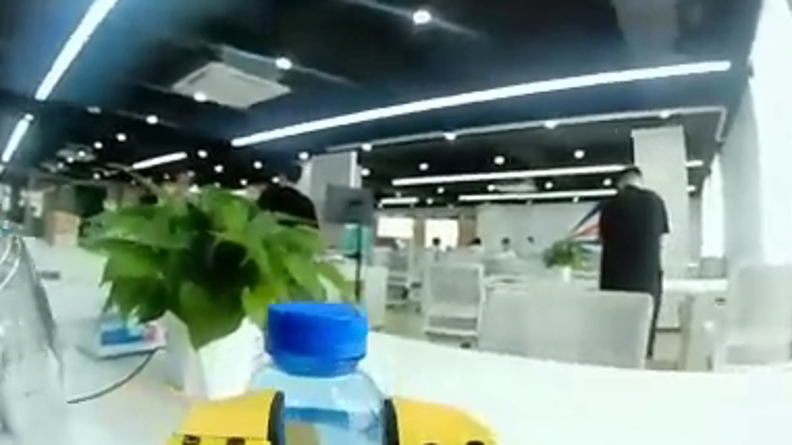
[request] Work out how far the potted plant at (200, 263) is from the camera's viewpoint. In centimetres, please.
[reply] 54.7 centimeters
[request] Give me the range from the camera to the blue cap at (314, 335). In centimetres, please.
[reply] 15.0 centimeters
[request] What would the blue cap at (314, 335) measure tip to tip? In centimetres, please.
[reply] 3.7 centimeters
